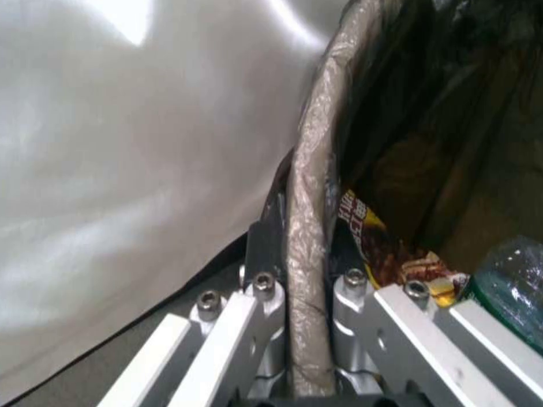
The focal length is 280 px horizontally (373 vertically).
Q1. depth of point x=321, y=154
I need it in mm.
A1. Roughly 107 millimeters.

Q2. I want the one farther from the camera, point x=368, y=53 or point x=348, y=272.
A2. Point x=368, y=53.

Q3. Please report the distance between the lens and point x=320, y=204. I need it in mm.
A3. Roughly 104 millimeters.

